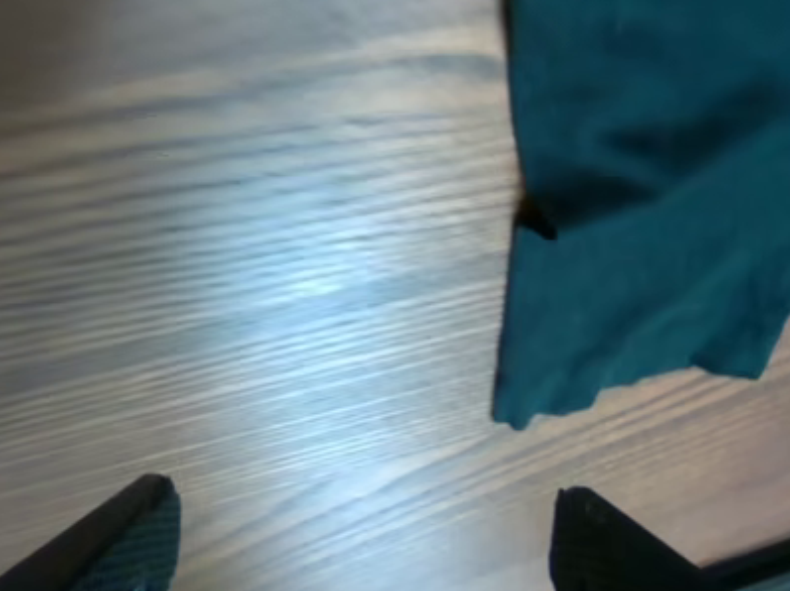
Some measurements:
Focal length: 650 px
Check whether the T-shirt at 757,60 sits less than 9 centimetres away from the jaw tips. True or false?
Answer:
False.
